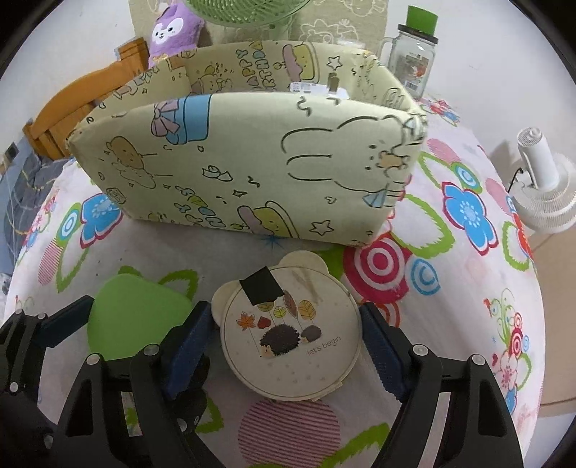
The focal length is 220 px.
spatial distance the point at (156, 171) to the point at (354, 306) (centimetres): 12.8
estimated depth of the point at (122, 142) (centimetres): 7.7
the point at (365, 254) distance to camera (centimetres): 14.7
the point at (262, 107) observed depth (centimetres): 6.6
